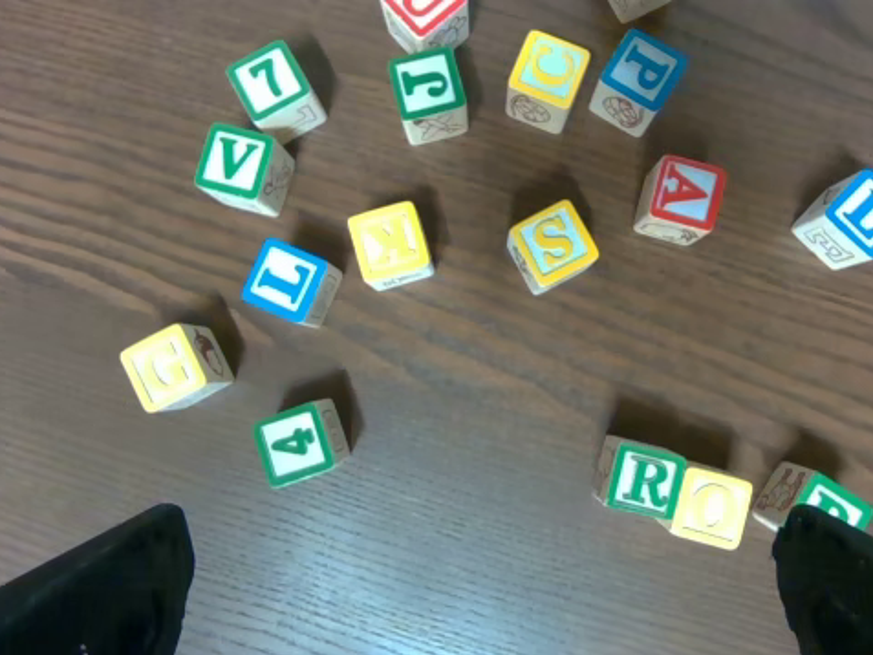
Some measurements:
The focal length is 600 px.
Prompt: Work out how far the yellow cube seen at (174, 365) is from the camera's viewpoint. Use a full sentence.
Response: The distance between the lens and the yellow cube seen at (174, 365) is 26 centimeters.

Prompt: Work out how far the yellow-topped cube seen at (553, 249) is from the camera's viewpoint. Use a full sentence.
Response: The distance between the lens and the yellow-topped cube seen at (553, 249) is 26 centimeters.

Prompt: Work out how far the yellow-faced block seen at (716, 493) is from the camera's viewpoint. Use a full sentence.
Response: The distance between the lens and the yellow-faced block seen at (716, 493) is 25 centimeters.

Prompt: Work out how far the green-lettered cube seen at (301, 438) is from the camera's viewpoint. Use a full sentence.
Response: The distance between the lens and the green-lettered cube seen at (301, 438) is 25 centimeters.

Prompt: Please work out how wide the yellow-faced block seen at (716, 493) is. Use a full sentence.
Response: A gripper closing on the yellow-faced block seen at (716, 493) needs an opening of about 3 centimeters.

